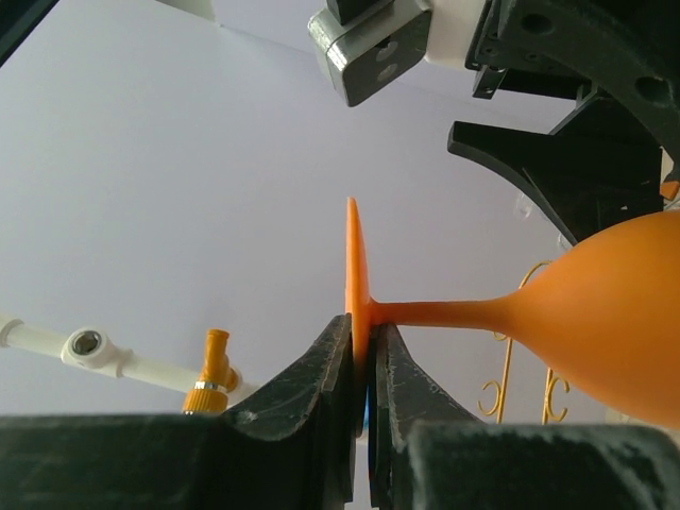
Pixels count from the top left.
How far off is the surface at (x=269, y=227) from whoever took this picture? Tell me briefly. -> It's 0.840 metres away.
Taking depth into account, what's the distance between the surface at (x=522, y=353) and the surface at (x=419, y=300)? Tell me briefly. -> My estimate is 0.207 metres.
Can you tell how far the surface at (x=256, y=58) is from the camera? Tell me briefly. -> Around 0.977 metres.
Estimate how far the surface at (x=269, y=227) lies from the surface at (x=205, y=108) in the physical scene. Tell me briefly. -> Roughly 0.284 metres.
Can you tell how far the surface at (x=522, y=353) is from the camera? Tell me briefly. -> Roughly 0.783 metres from the viewpoint.
